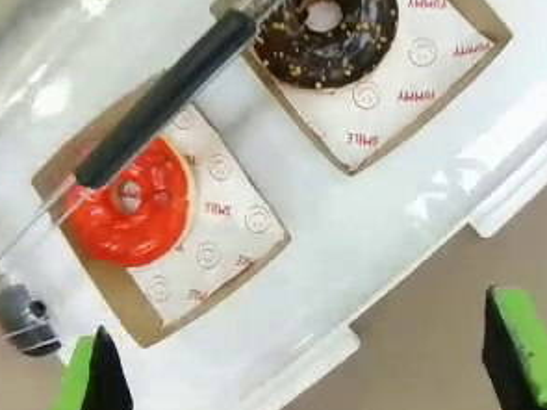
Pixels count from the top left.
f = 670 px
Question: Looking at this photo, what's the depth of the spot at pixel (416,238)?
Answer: It's 41.2 cm away.

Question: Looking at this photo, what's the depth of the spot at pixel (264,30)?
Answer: It's 40.4 cm away.

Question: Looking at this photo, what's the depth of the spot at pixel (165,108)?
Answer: It's 25.0 cm away.

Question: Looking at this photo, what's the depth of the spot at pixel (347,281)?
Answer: It's 42.7 cm away.

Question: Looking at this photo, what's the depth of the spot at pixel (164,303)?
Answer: It's 45.6 cm away.

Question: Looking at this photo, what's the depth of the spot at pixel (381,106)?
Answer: It's 41.3 cm away.

